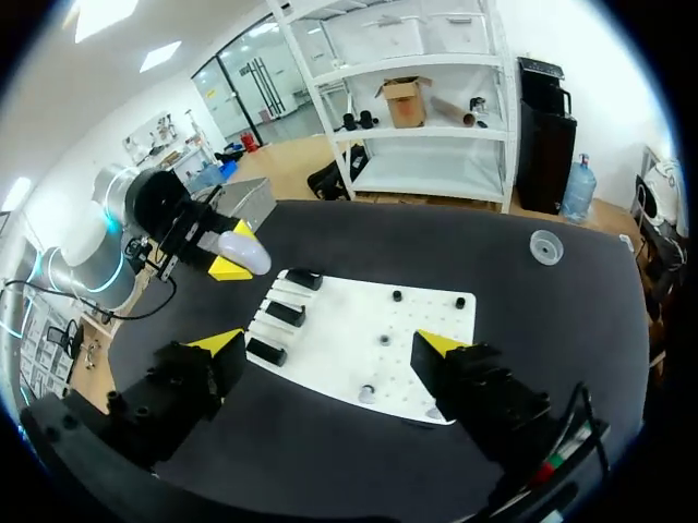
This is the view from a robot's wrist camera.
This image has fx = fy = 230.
[request] Where along the depth axis is the spot at pixel (335, 142), counting from the camera?
A: 141 centimeters
B: 36 centimeters
C: 71 centimeters
D: 278 centimeters
[reply] A
[request] how much further is the spot at pixel (224, 129) than the spot at pixel (483, 206) from the cam
A: 452 centimeters
B: 774 centimeters
C: 154 centimeters
D: 264 centimeters
[reply] D
[request] nearer the camera? the spot at pixel (151, 321) or the spot at pixel (339, 362)
A: the spot at pixel (339, 362)
B: the spot at pixel (151, 321)
[reply] A
